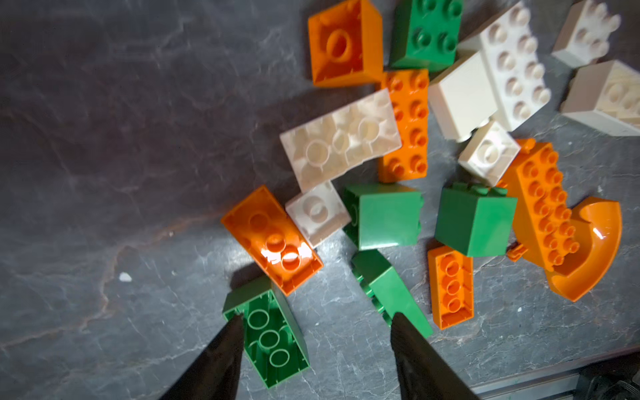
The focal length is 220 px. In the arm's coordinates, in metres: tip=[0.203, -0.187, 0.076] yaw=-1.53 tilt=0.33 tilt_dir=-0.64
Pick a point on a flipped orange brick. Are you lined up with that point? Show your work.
Flipped orange brick: at (345, 29)
Where the gripper would land: (300, 262)
Gap right in the image: about 0.025 m
Gap up in the image: about 0.124 m
Image right, in the arm's axes = (cos(yaw), sin(yaw)) = (cos(-1.53), sin(-1.53)) = (0.041, -0.999)
Image up, in the arm's axes = (-sin(yaw), cos(yaw)) = (0.999, 0.041)
Move = gap right * image right + gap up * image up = 0.025 * (0.041, -0.999) + 0.124 * (0.999, 0.041) = (0.125, -0.020) m
Target = tip + move = (0.203, -0.187) + (0.125, -0.020) = (0.328, -0.207) m
Length of the move = sqrt(0.125^2 + (-0.020)^2) = 0.127 m
Lined up (within 0.02 m)? 0.127 >= 0.02, so no
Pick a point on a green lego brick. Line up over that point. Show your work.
Green lego brick: at (274, 340)
Where the gripper would land: (300, 262)
Gap right in the image: about -0.018 m
Gap up in the image: about -0.044 m
Image right, in the arm's axes = (cos(yaw), sin(yaw)) = (cos(-1.53), sin(-1.53)) = (0.041, -0.999)
Image up, in the arm's axes = (-sin(yaw), cos(yaw)) = (0.999, 0.041)
Move = gap right * image right + gap up * image up = -0.018 * (0.041, -0.999) + (-0.044) * (0.999, 0.041) = (-0.045, 0.016) m
Target = tip + move = (0.203, -0.187) + (-0.045, 0.016) = (0.158, -0.171) m
Length of the move = sqrt((-0.045)^2 + 0.016^2) = 0.048 m
Lined up before the move (within 0.02 m)? 0.048 >= 0.02, so no
